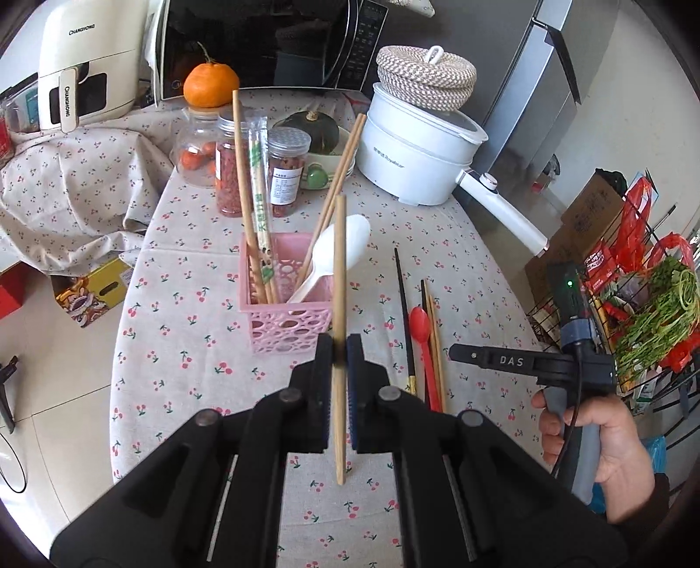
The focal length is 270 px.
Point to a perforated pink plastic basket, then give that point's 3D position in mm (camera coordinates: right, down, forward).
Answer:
[285,323], at (-43, 40, 214)

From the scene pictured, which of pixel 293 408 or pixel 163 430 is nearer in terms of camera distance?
pixel 293 408

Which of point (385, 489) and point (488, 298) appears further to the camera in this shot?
point (488, 298)

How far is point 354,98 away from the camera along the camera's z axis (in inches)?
25.35

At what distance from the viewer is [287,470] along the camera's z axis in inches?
7.47

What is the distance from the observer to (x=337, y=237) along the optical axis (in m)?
0.144

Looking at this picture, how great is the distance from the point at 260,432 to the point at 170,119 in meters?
0.537

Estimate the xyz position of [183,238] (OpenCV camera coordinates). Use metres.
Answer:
(-0.203, -0.047, 0.310)

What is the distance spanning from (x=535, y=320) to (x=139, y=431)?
68.8 cm

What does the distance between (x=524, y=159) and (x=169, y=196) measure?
0.960 meters

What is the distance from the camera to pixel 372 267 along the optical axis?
1.210 feet

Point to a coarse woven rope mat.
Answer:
[427, 77]

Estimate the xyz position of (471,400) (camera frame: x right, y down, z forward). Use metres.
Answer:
(0.163, 0.153, 0.274)

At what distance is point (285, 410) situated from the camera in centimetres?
7.2

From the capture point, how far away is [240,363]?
0.243 m

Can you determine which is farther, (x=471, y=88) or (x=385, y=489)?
(x=471, y=88)

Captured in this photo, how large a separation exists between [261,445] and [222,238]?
0.316 metres

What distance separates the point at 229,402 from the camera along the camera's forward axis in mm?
217

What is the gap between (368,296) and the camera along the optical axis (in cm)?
33.7

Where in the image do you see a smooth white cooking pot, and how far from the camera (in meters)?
[416, 153], 0.395 meters

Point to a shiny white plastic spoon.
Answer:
(356, 239)
